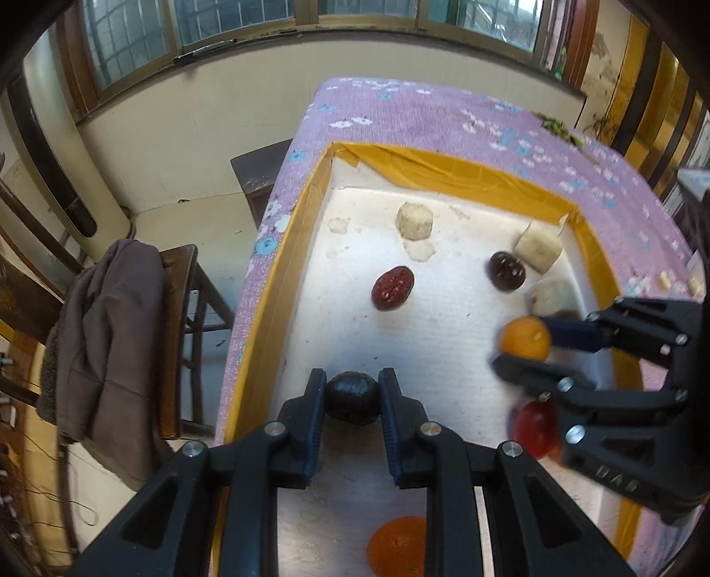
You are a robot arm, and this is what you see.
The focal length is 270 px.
Of the spot at pixel (298, 162) and the dark fruit at (353, 397), which lies nearer to the camera? Return JSON.
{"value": "dark fruit at (353, 397)"}
Which is the more faraway one, the spot at pixel (328, 369) or the spot at pixel (379, 473)? Return JSON.
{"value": "spot at pixel (328, 369)"}
What's the camera depth reading for the spot at pixel (333, 436), in cm? A rough figure will do. Return JSON.
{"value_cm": 12}
I'd like the distance from the camera to the spot at pixel (443, 234). In cm, please. A rough figure will do. Return JSON.
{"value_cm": 19}
How much distance separates the camera from the spot at pixel (538, 271), in cm? A rough figure will do. Return JSON.
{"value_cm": 18}
What's the spatial distance between the spot at pixel (333, 436) and the dark fruit at (353, 397), in cm? A rough figure will do. Return JSON.
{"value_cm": 3}
Need depth of the spot at pixel (282, 512) from the camera. In cm, please. A rough figure will do. Return JSON.
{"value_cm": 10}
